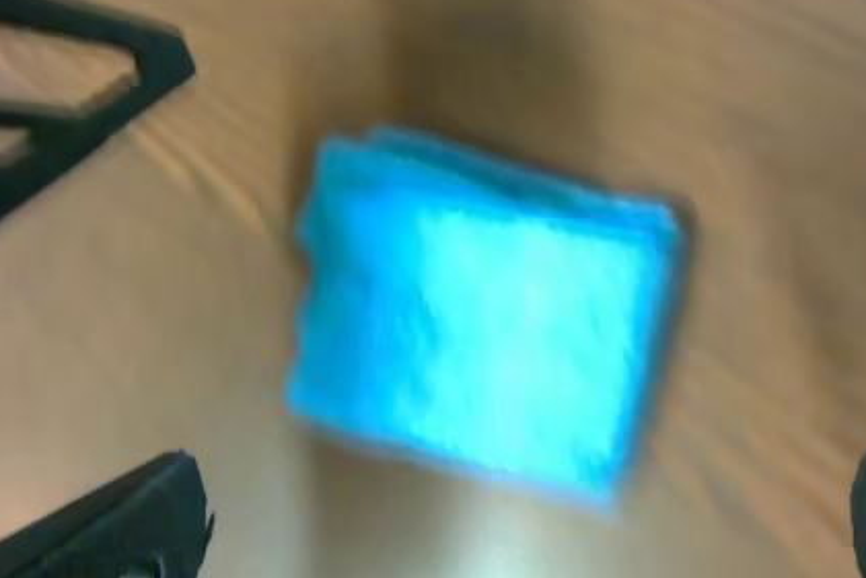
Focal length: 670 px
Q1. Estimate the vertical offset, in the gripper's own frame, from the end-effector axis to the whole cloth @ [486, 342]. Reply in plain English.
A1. The TCP, moving up or down in the gripper's own frame to center on the whole cloth @ [486, 342], needs to go 0.068 meters down.

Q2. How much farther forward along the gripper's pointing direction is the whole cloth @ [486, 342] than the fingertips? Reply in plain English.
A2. Around 0.151 meters forward.

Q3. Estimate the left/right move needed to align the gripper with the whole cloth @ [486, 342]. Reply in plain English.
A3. For the whole cloth @ [486, 342]: 0.013 meters to the left.

